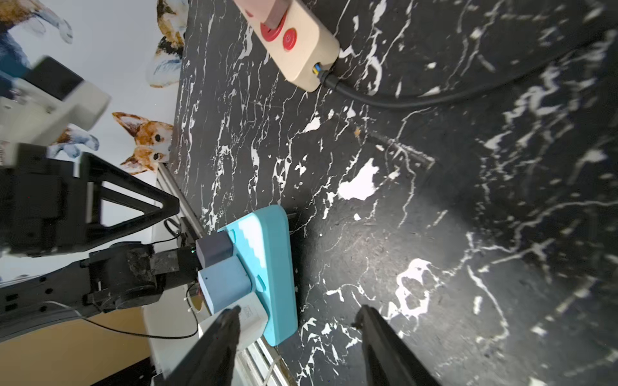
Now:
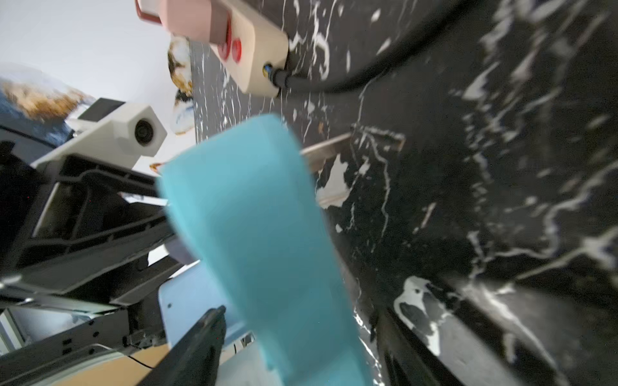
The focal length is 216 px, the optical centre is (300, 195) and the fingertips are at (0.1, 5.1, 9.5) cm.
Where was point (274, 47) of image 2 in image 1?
[329, 51]
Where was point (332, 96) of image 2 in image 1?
[376, 111]
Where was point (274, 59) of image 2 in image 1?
[324, 61]
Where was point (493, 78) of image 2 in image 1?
[505, 140]
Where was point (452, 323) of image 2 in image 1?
[441, 291]
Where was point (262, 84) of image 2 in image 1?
[308, 78]
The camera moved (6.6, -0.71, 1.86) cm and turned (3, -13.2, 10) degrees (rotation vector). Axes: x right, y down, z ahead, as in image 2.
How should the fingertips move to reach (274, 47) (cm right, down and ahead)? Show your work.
Same point in image 1: (329, 51)
Lens distortion: small
With the camera's turn undone = (329, 51) rotated by (-3, 13.2, -10) degrees = (354, 54)
Shift in x = 354 - 274 = 80 px
Pixels from centre = 354 - 300 = 54 px
Depth = (focal length * move right - pixels from centre * move ahead) / shift = (216 * 6.6 - 54 * 1.86) / 80 = (1425.6 - 100.44) / 80 = 1325.16 / 80 = 16.6 cm
Right of the camera: about -2.0 cm
Down from the camera: about -10.6 cm
Offset = (right, down, depth) - fingertips = (-2.0, -10.6, 16.6) - (0.1, 5.1, 9.5) = (-2.1, -15.7, 7.1) cm
Between the fingers? no
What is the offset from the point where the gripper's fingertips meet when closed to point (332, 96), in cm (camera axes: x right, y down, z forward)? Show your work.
Same point in image 1: (376, 111)
Lens distortion: small
With the camera's turn undone = (376, 111) rotated by (-3, 13.2, -10) degrees = (418, 98)
Shift in x = 418 - 332 = 86 px
Pixels from centre = 418 - 300 = 118 px
Depth = (focal length * move right - pixels from centre * move ahead) / shift = (216 * 6.6 - 118 * 1.86) / 86 = (1425.6 - 219.48) / 86 = 1206.12 / 86 = 14.0 cm
Right of the camera: about 2.1 cm
Down from the camera: about -6.0 cm
Offset = (right, down, depth) - fingertips = (2.1, -6.0, 14.0) - (0.1, 5.1, 9.5) = (2.0, -11.1, 4.5) cm
Between the fingers? no
